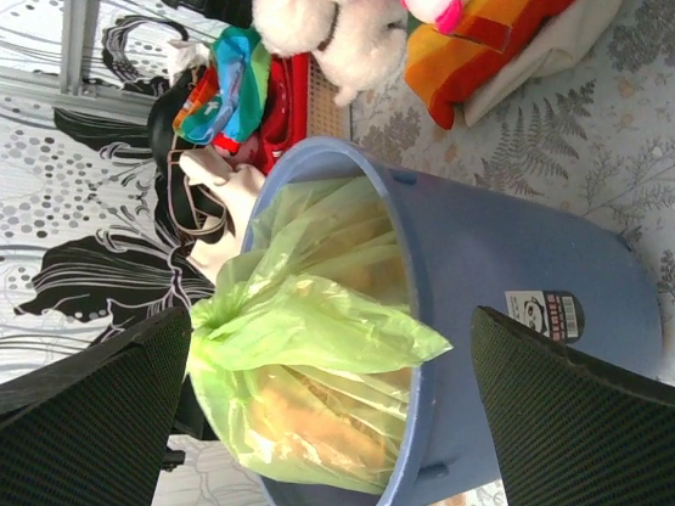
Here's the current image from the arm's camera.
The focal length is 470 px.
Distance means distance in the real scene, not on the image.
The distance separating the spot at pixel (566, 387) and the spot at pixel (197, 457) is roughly 87 cm.
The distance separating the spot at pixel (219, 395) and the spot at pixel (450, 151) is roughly 43 cm.
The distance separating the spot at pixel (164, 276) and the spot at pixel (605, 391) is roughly 90 cm.
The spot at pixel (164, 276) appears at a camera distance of 90 cm.
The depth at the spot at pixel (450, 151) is 59 cm.
